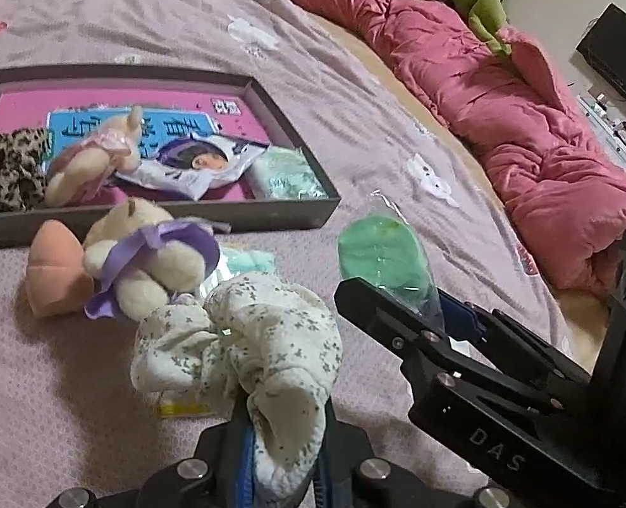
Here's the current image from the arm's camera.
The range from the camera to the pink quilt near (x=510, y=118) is 72.3 cm.
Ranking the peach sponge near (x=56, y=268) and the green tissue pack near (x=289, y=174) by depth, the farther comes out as the green tissue pack.
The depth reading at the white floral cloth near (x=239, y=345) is 10.2 cm.
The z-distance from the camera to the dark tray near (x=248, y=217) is 28.6 cm.
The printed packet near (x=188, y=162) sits 27.9 cm from the camera.
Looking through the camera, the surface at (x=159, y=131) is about 33.2 cm away.
